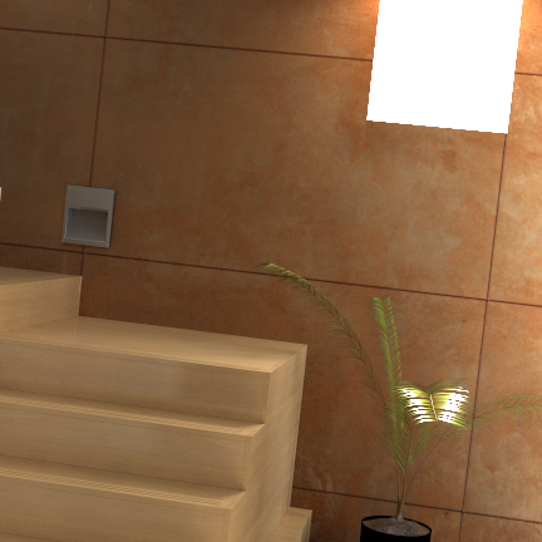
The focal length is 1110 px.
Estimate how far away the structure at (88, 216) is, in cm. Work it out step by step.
Endpoints: (91, 187), (85, 245)
Physical span ≈ 26.7 cm
Span in pixels = √((91 − 85)² + (245 − 187)²) = 58 px
Distance from the camera = focal length × physical span ÷ span in pixels = 1110 × 26.7 ÷ 58 = 511.0 cm
